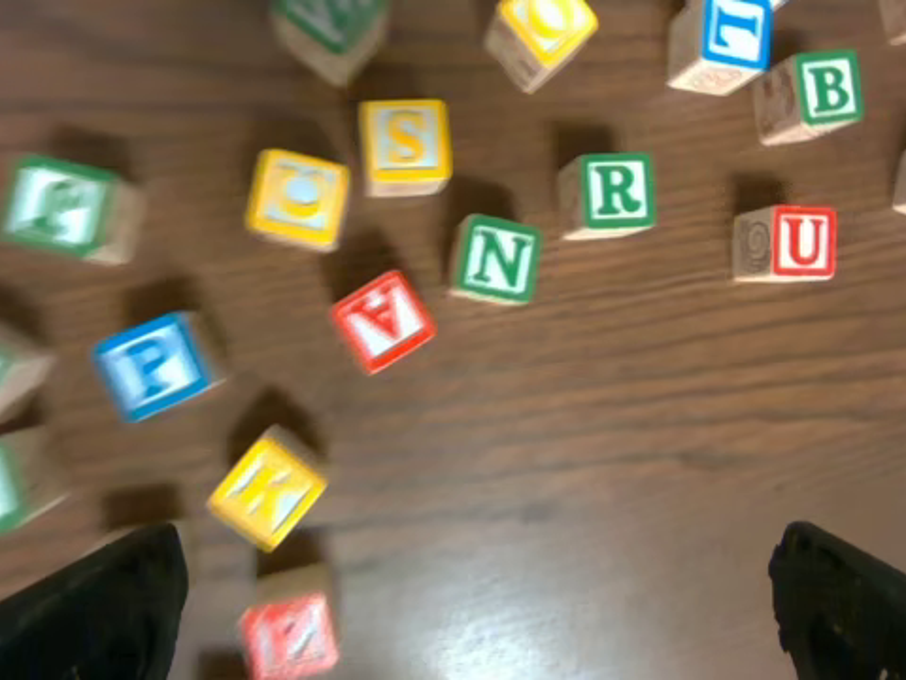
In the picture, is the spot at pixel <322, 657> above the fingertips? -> No.
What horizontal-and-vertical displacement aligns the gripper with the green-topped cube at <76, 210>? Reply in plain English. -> Move the gripper 135 mm left and 20 mm up.
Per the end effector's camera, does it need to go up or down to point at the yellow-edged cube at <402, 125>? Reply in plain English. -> Up.
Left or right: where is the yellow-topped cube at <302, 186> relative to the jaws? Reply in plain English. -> Going by the photo, left.
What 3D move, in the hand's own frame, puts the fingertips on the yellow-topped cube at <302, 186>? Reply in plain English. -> In the end effector's own frame, reaching the yellow-topped cube at <302, 186> takes a move of 61 mm left, 25 mm up and 152 mm forward.
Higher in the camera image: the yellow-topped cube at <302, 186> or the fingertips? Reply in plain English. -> The yellow-topped cube at <302, 186> is higher in the camera image.
